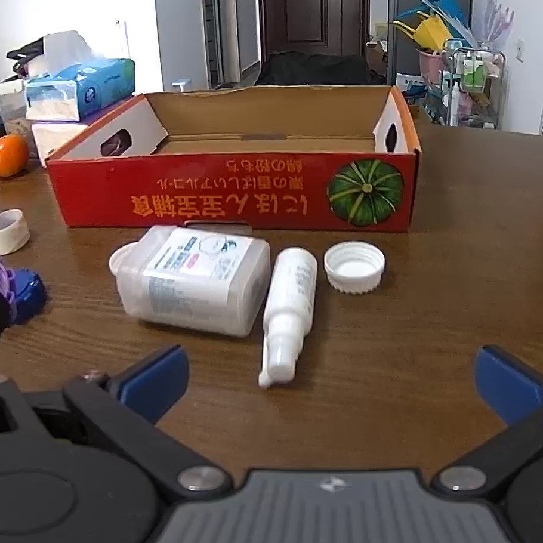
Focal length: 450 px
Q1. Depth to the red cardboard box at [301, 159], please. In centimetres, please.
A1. 32.9

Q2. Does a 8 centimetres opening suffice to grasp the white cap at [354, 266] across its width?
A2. Yep.

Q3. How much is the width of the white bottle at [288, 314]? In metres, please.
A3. 0.027

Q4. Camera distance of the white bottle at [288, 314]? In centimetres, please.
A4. 24.8

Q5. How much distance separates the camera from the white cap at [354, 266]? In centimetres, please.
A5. 30.4

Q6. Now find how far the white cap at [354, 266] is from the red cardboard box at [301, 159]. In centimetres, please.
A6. 9.1

